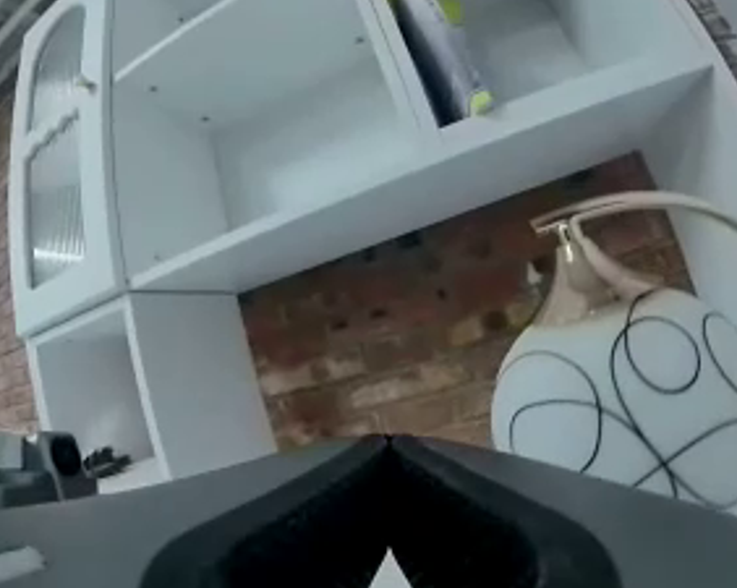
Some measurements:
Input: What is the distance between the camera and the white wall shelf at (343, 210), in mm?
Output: Maybe 404 millimetres.
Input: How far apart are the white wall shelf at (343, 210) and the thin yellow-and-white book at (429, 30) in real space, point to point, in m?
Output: The distance is about 0.208 metres.
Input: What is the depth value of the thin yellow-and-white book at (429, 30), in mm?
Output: I'd say 339 millimetres.
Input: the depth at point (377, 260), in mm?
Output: 676 millimetres from the camera.
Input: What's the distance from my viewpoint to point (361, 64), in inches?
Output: Somewhere near 24.1 inches.
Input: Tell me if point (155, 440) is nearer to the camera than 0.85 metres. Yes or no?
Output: Yes.
